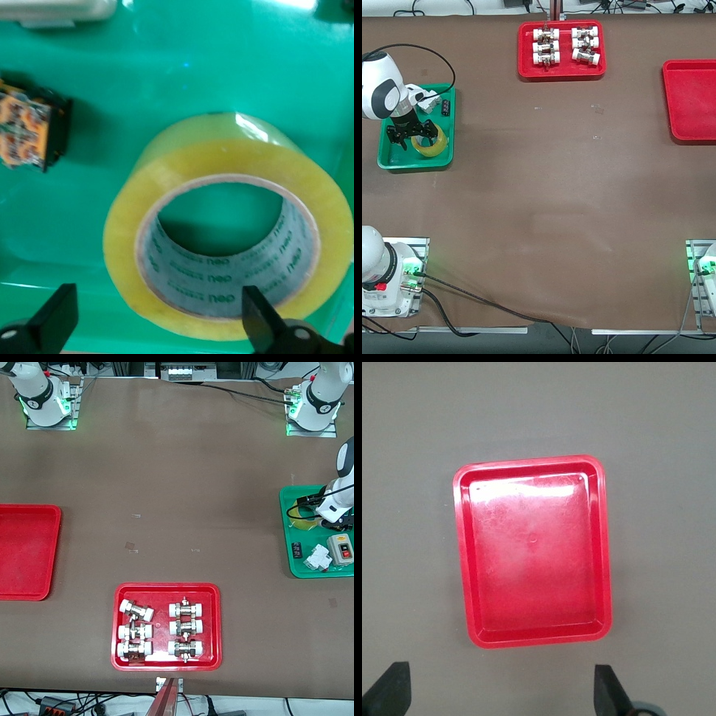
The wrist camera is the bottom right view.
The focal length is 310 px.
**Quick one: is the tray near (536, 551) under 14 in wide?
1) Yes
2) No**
1) Yes

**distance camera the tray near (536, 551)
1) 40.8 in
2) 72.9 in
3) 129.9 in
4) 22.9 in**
4) 22.9 in

